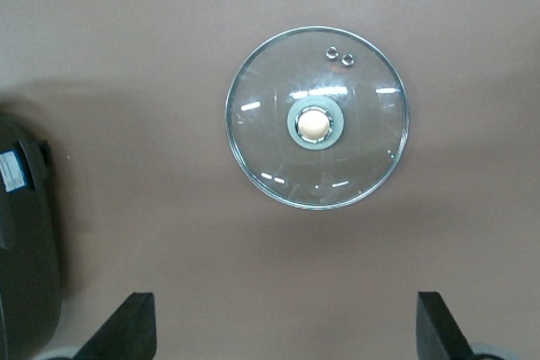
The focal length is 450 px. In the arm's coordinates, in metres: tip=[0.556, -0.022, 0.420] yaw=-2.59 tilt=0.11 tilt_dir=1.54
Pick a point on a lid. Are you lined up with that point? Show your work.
Lid: at (318, 117)
Going straight down, the gripper lands at: (325, 130)
Gap right in the image ≈ -0.009 m
Gap up in the image ≈ 0.016 m
Image right, in the arm's axes = (cos(yaw), sin(yaw)) = (cos(-2.59), sin(-2.59)) = (-0.852, -0.524)
Image up, in the arm's axes = (-sin(yaw), cos(yaw)) = (0.524, -0.852)
Move = gap right × image right + gap up × image up = -0.009 × (-0.852, -0.524) + 0.016 × (0.524, -0.852) = (0.016, -0.009) m
Target = tip + move = (0.556, -0.022) + (0.016, -0.009) = (0.572, -0.031) m
Length of the move = √(0.016² + (-0.009)²) = 0.018 m
Lined up (within 0.02 m)? 0.018 < 0.02, so yes
